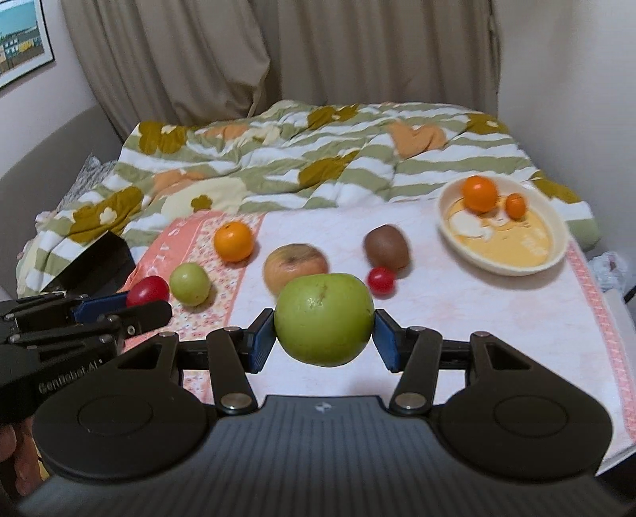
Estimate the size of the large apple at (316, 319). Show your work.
Real size ≈ 4.3 cm
Endpoints: (274, 319), (373, 319)
Apparent size = 373 - 274 = 99 px
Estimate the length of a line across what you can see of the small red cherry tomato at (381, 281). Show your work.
Real size ≈ 3.1 cm
Endpoints: (381, 267), (381, 295)
Apparent size = 295 - 267 = 28 px
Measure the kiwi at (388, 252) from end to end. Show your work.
Real size ≈ 5.8 cm
Endpoints: (376, 228), (397, 271)
Apparent size = √((397 - 376)² + (271 - 228)²) = 48 px
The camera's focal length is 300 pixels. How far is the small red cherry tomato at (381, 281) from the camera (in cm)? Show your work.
Depth = focal length · real size / apparent size = 300 · 3.1 / 28 = 33.2 cm
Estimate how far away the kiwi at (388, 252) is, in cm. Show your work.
Depth = focal length · real size / apparent size = 300 · 5.8 / 48 = 36.2 cm
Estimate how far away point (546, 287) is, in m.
0.287
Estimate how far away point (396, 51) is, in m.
1.164
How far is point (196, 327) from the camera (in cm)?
33.4
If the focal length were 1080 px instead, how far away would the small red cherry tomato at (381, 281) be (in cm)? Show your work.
Depth = focal length · real size / apparent size = 1080 · 3.1 / 28 = 119.6 cm
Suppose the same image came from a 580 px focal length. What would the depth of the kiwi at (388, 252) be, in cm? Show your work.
Depth = focal length · real size / apparent size = 580 · 5.8 / 48 = 70.1 cm
